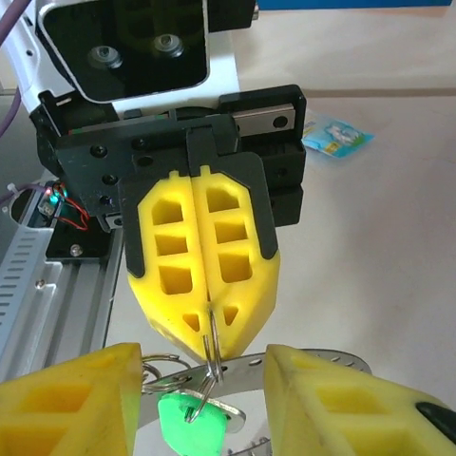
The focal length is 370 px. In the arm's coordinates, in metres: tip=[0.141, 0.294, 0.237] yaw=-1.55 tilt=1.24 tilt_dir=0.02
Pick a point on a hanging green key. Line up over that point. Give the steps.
Hanging green key: at (191, 425)
Going straight down, the gripper lands at: (204, 393)
Gap right in the image ≈ -0.004 m
Gap up in the image ≈ -0.007 m
Image right, in the arm's axes = (cos(yaw), sin(yaw)) = (cos(-1.55), sin(-1.55)) = (0.021, -1.000)
Image up, in the arm's axes = (-sin(yaw), cos(yaw)) = (1.000, 0.021)
Move = gap right × image right + gap up × image up = -0.004 × (0.021, -1.000) + (-0.007) × (1.000, 0.021) = (-0.007, 0.004) m
Target = tip + move = (0.141, 0.294) + (-0.007, 0.004) = (0.134, 0.298) m
Length of the move = √((-0.007)² + 0.004²) = 0.008 m
Lined up before moving (within 0.02 m)? 0.008 < 0.02, so yes
